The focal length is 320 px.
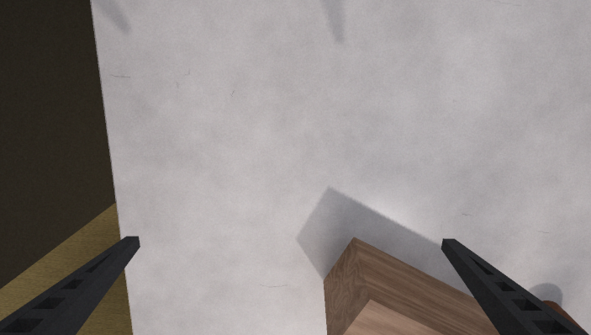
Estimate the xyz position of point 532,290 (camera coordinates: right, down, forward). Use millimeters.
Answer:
(178, 93, 242)

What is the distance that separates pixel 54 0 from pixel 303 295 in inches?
24.66

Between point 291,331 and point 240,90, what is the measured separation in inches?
7.54

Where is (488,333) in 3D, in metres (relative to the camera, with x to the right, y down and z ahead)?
(0.123, 0.106, 0.206)

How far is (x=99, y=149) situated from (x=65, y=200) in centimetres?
13.4

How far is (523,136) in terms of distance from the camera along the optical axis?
0.20 metres

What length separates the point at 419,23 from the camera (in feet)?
0.61

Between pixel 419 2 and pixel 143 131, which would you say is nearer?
pixel 419 2

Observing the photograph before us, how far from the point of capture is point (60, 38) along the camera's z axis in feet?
1.84

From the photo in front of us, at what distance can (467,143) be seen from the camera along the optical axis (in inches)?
8.18

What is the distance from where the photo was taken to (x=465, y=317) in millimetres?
209

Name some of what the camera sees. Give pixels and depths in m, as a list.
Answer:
- block [405, 317]: 0.175 m

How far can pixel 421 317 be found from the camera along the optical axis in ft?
0.59

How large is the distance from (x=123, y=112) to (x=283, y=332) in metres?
0.20

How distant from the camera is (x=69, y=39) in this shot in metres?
0.58

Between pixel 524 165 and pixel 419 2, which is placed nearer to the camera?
pixel 419 2

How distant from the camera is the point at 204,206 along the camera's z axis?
0.749 ft
